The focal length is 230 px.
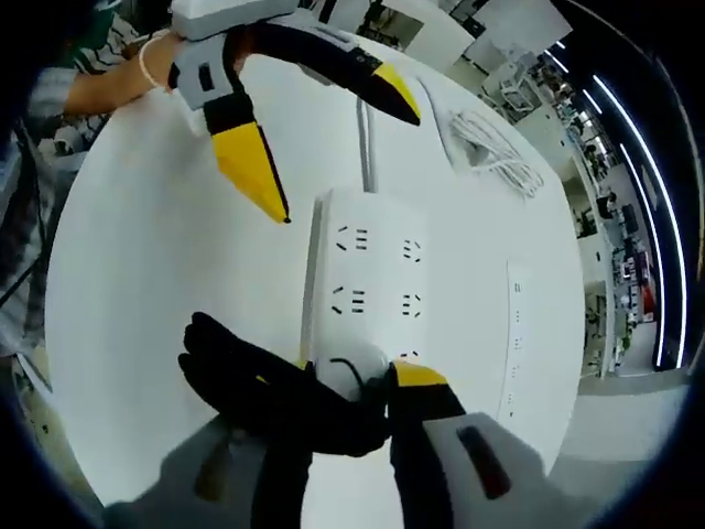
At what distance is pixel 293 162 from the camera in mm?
204

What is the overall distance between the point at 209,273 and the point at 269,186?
0.361ft

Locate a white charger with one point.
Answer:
(344, 366)

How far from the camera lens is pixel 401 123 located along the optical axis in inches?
10.47

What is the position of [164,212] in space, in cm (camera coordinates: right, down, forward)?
(-16.5, -4.6, 15.2)

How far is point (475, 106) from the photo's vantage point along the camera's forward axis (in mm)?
373

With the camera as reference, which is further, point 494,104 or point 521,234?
point 494,104

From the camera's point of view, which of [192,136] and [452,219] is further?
[452,219]

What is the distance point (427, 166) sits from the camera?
0.870 ft

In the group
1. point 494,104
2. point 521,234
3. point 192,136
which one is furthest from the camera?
point 494,104

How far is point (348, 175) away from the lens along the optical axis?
22.4 cm

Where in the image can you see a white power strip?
[370, 277]

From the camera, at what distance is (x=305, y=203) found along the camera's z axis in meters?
0.20

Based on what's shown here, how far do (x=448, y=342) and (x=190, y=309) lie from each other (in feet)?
0.81

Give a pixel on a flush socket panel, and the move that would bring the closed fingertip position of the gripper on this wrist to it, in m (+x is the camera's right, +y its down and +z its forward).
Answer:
(514, 331), offset (0.228, 0.043, 0.144)

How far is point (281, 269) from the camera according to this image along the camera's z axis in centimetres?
18.2

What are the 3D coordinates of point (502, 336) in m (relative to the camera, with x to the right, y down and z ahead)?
(0.205, 0.099, 0.259)

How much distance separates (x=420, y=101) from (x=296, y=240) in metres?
0.31

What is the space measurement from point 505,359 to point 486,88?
136.01 inches

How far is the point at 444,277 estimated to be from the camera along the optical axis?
237 mm
